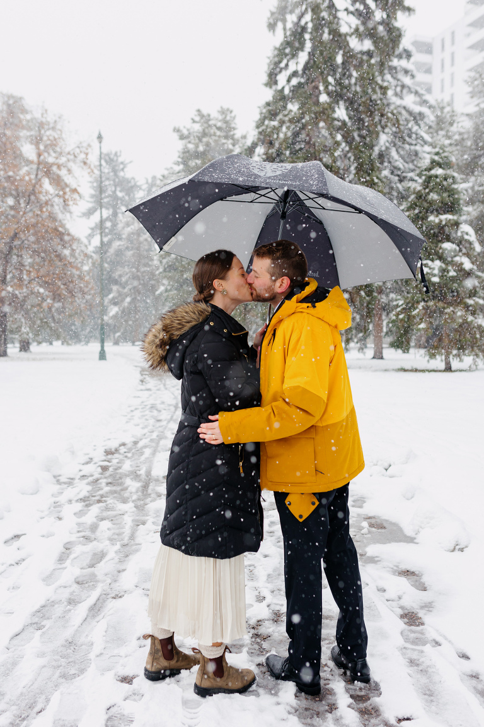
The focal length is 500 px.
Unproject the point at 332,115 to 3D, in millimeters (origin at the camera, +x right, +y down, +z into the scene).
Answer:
(2971, -8125, 16297)

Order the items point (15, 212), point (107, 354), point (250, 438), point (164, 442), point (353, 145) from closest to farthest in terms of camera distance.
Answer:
1. point (250, 438)
2. point (164, 442)
3. point (353, 145)
4. point (15, 212)
5. point (107, 354)

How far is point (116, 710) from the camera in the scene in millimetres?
2322

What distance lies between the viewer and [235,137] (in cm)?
3603

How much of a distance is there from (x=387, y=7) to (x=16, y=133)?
19.6 metres

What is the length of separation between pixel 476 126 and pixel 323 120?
1839 cm

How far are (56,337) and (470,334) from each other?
2732 cm

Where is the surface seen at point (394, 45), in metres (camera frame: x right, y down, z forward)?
(5.15, -10.71, 16.72)

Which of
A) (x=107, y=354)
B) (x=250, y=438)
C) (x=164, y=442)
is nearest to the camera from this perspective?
(x=250, y=438)

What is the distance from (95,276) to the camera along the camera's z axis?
194 feet

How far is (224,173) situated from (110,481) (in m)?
4.42

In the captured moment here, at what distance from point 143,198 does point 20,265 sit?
82.6 ft

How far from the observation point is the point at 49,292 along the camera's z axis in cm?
2628

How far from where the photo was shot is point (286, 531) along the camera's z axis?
2.49 m

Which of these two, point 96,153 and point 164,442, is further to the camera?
point 96,153

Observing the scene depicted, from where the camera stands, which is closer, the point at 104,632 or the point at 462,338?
the point at 104,632

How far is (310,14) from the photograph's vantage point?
16.9m

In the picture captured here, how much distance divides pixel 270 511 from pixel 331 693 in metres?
2.62

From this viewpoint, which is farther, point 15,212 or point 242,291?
point 15,212

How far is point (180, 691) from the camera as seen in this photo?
97.0 inches

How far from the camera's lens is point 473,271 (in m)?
18.8

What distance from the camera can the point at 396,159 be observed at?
23.9 metres

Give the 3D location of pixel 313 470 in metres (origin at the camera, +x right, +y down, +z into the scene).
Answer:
(0.34, 0.51, 2.37)
